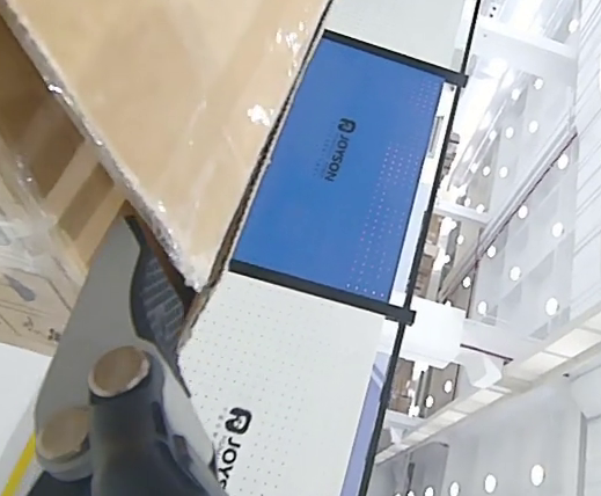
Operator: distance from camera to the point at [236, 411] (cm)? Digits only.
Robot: 235.6
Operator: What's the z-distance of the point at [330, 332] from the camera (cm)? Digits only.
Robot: 247.6
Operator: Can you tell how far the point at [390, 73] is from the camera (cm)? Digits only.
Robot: 294.2
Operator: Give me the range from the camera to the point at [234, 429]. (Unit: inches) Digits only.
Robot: 91.8
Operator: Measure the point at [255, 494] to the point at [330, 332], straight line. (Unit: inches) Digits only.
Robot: 24.3
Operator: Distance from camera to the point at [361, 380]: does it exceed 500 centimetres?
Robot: nope
